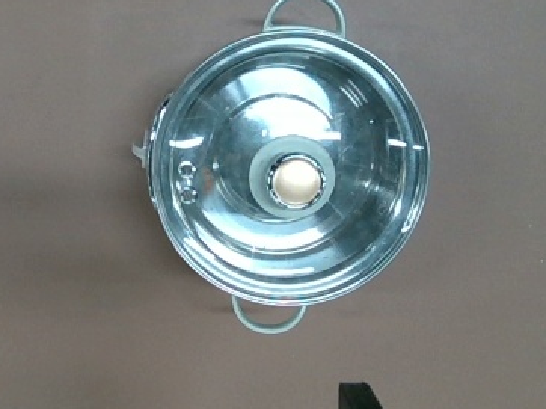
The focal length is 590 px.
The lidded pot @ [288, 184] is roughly 0.241m across.
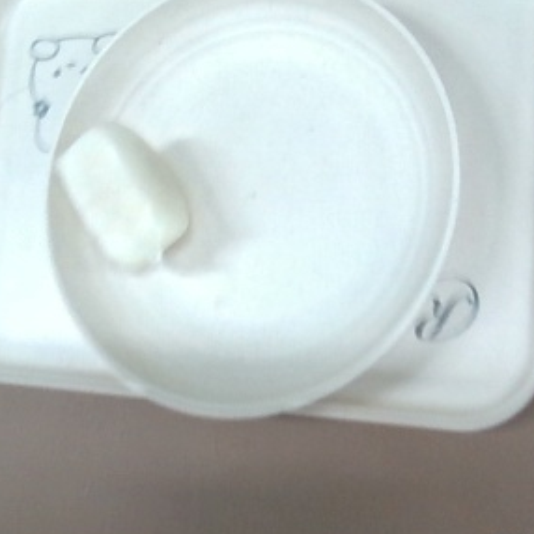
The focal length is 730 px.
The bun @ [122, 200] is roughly 0.042m across.
